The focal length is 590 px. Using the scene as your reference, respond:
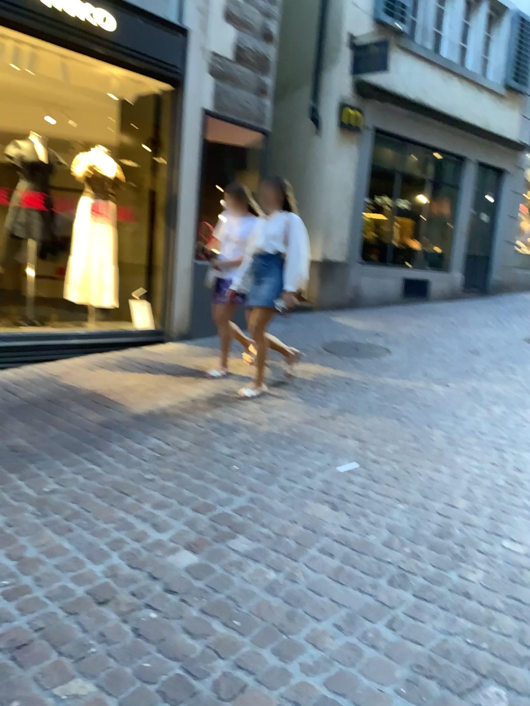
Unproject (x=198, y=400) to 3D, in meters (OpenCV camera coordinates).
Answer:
(-0.45, 0.38, 4.03)

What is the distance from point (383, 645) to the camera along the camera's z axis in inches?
67.8

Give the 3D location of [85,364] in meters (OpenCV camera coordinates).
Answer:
(-1.47, 0.15, 4.83)

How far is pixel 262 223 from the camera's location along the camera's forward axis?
4.30 metres

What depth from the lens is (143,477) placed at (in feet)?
9.32

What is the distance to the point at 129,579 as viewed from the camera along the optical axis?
2027 millimetres

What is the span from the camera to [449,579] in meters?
2.06

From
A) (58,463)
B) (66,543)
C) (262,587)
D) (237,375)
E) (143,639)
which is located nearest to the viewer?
(143,639)

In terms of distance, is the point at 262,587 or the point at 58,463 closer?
the point at 262,587

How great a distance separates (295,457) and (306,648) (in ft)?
4.65

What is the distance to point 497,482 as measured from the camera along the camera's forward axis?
283 centimetres

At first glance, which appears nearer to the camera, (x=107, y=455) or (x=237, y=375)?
(x=107, y=455)

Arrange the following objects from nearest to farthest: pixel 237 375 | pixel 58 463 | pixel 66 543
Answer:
pixel 66 543 → pixel 58 463 → pixel 237 375

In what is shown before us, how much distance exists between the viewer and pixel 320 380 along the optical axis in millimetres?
4570

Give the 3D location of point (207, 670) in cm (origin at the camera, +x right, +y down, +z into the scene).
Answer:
(-16, 90, 162)

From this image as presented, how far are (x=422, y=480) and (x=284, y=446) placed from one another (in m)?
0.77

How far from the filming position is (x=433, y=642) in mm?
1735

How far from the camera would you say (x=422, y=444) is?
331 cm

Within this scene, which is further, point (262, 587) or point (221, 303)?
point (221, 303)

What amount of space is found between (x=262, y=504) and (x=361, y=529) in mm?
453

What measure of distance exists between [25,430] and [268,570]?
195 cm

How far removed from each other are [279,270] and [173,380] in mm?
1161

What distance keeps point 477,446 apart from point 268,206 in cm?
224
